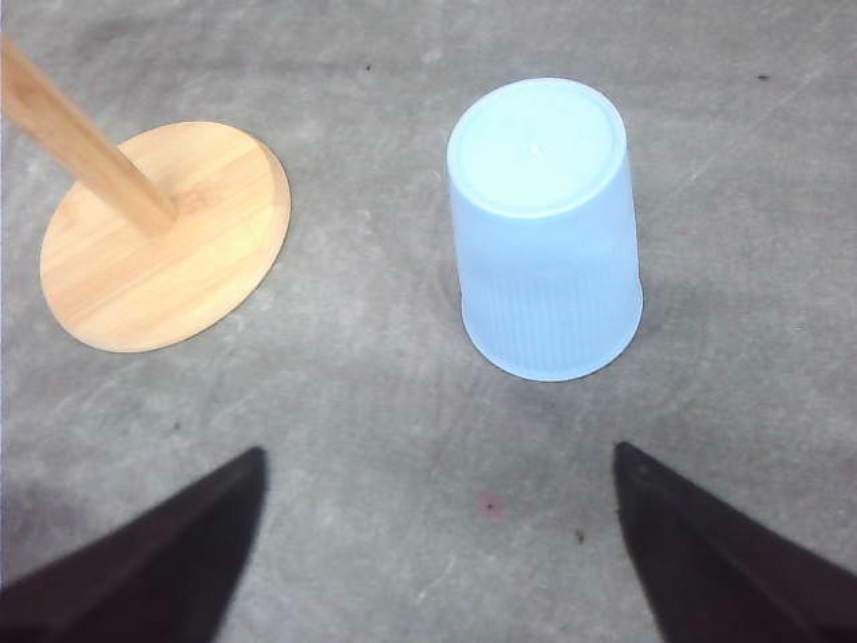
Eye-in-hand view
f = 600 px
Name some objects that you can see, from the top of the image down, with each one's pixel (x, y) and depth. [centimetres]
- light blue plastic cup: [544, 224], 18.4 cm
- wooden paper towel holder: [160, 235], 33.6 cm

